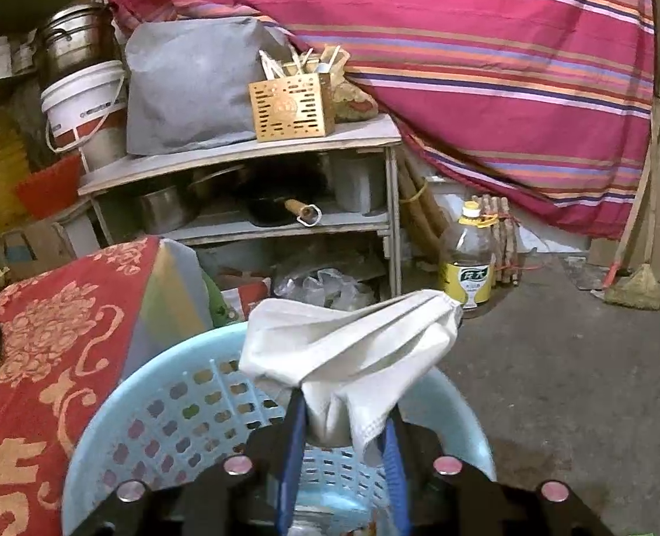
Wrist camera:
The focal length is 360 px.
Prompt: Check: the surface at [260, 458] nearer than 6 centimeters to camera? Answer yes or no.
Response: No.

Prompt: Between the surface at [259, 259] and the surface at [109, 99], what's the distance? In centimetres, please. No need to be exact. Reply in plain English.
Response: The distance separating the surface at [259, 259] and the surface at [109, 99] is roughly 70 centimeters.

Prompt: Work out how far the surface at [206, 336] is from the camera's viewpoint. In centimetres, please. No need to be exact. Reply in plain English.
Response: The picture puts the surface at [206, 336] at a depth of 25 centimeters.

